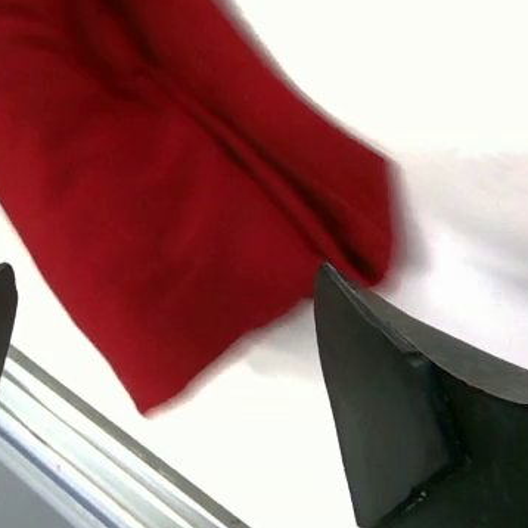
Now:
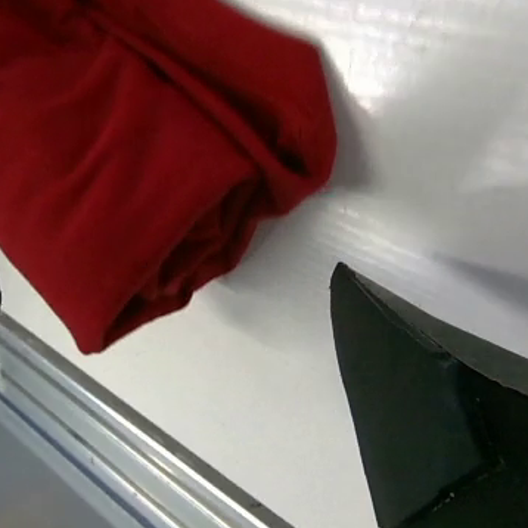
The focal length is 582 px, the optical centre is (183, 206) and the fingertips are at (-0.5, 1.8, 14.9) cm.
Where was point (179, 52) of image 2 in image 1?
[248, 134]
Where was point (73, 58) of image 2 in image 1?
[140, 120]
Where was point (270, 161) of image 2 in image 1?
[338, 258]
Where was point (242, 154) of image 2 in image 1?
[312, 247]
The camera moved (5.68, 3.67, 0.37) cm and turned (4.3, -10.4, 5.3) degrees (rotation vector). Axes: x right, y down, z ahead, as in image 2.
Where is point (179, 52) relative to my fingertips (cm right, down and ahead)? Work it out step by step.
In image 1: (248, 134)
Lens distortion: small
With the camera's turn undone = (248, 134) rotated by (-4.3, 10.4, -5.3) degrees = (352, 165)
Parallax in x = 352 - 179 = 173 px
Pixels from centre = 352 - 183 = 169 px
Depth = (focal length * move right - pixels from centre * move ahead) / parallax = (582 * 5.68 - 169 * 0.37) / 173 = (3305.76 - 62.53) / 173 = 3243.23 / 173 = 18.7 cm
Right of the camera = (x - centre x) * depth / focal length = (179 - 183) * 18.7 / 582 = -0.1 cm
Down from the camera = (y - centre y) * depth / focal length = (52 - 206) * 18.7 / 582 = -4.9 cm
Offset = (right, down, depth) - fingertips = (-0.1, -4.9, 18.7) - (-0.5, 1.8, 14.9) = (0.4, -6.7, 3.8) cm
Between the fingers? no
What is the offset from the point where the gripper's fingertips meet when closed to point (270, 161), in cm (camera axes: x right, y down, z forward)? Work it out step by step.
In image 1: (338, 258)
Lens distortion: small
With the camera's turn undone = (338, 258) rotated by (-4.3, 10.4, -5.3) degrees = (467, 287)
Parallax in x = 467 - 270 = 197 px
Pixels from centre = 467 - 183 = 284 px
Depth = (focal length * move right - pixels from centre * move ahead) / parallax = (582 * 5.68 - 284 * 0.37) / 197 = (3305.76 - 105.08) / 197 = 3200.68 / 197 = 16.2 cm
Right of the camera = (x - centre x) * depth / focal length = (270 - 183) * 16.2 / 582 = 2.4 cm
Down from the camera = (y - centre y) * depth / focal length = (161 - 206) * 16.2 / 582 = -1.3 cm
Offset = (right, down, depth) - fingertips = (2.4, -1.3, 16.2) - (-0.5, 1.8, 14.9) = (2.9, -3.1, 1.3) cm
Between the fingers? no
